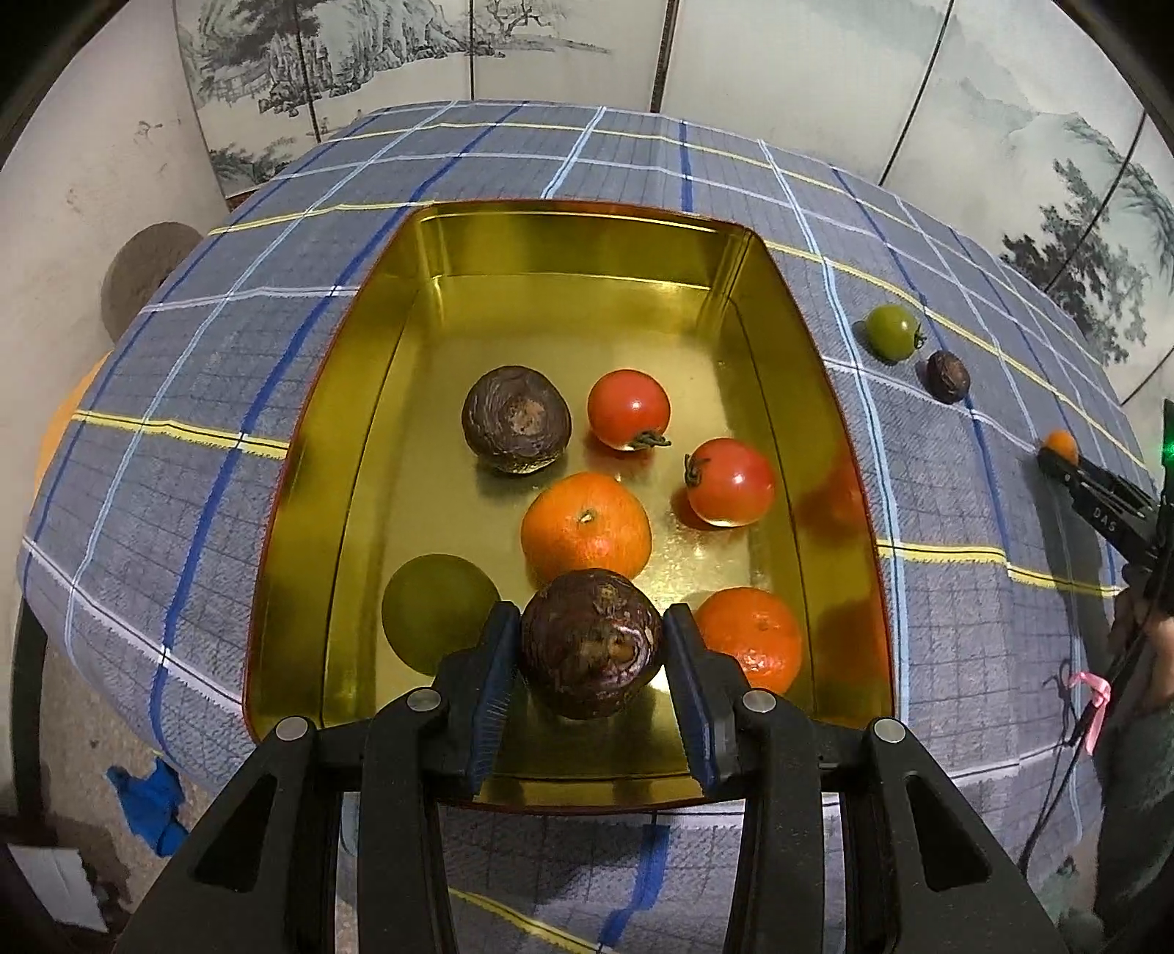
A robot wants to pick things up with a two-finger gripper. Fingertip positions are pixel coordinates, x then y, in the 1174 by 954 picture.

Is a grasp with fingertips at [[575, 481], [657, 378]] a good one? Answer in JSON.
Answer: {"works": true}

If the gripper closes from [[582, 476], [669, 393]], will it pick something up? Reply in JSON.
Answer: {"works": true}

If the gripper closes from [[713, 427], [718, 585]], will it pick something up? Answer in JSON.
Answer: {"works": true}

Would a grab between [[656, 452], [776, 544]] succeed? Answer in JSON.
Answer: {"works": false, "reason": "blocked"}

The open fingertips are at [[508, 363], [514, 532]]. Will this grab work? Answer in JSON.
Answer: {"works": true}

